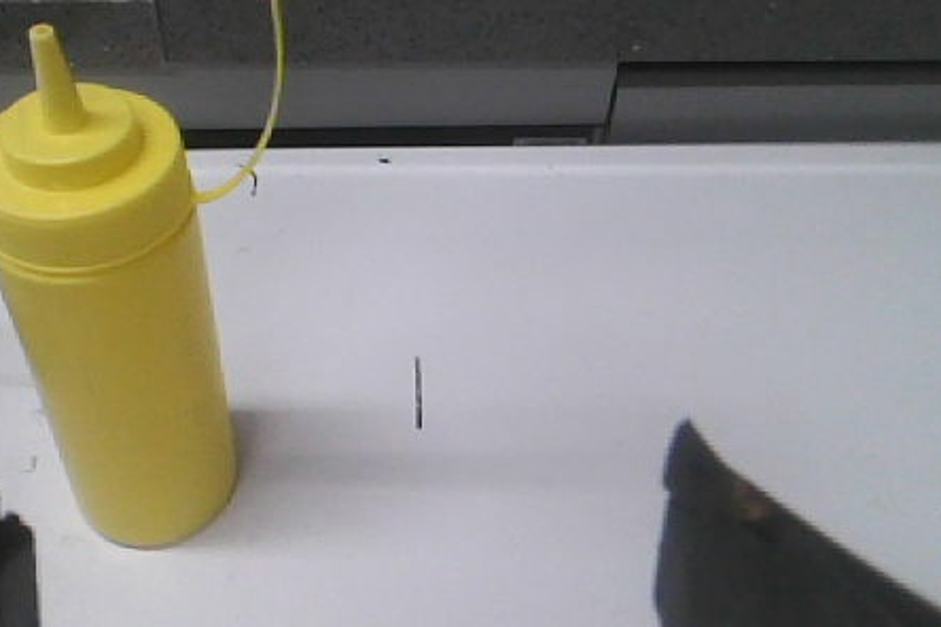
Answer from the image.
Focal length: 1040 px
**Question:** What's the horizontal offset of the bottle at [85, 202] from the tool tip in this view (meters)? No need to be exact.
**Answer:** 0.07 meters to the left

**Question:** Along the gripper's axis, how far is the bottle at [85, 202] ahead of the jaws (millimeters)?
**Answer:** 168 millimeters

